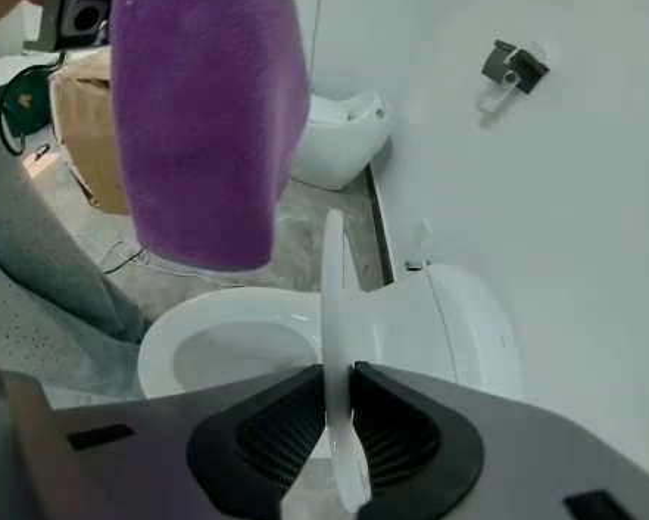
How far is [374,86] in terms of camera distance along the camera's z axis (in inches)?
51.04

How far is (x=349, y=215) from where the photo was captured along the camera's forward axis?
4.304ft

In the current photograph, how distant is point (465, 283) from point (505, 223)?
0.302 meters

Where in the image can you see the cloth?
[208,69]

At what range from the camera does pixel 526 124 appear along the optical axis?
0.433 meters

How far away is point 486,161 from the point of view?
58.3cm

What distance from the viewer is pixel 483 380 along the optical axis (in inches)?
10.58

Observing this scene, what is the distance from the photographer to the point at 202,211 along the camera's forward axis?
0.110 m

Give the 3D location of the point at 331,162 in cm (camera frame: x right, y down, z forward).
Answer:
(3.6, -53.7, 116.4)

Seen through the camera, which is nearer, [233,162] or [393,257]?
[233,162]

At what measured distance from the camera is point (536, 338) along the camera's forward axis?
0.378m

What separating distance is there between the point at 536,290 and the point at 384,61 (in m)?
1.591

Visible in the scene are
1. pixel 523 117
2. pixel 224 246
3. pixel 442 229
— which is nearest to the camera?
pixel 224 246

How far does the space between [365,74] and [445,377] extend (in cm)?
173.8

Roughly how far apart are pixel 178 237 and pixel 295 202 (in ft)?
3.804

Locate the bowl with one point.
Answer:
(221,345)

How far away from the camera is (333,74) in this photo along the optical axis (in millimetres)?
1263

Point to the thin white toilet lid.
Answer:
(333, 305)

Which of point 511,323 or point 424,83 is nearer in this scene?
point 511,323

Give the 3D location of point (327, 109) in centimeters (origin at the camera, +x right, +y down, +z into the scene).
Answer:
(0.6, -82.0, 107.4)
